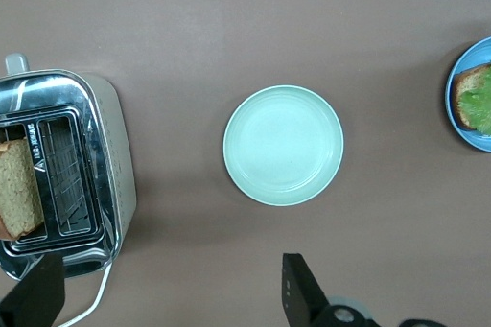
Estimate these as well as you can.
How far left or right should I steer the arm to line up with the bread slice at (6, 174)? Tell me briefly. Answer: Approximately 20.0 centimetres left.
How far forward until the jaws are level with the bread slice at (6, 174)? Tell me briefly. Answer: About 23.9 centimetres.
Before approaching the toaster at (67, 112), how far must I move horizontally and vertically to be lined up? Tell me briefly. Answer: Roughly 13.9 centimetres left and 4.9 centimetres up.
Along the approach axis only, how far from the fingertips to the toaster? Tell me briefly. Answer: About 26.4 centimetres, forward only.
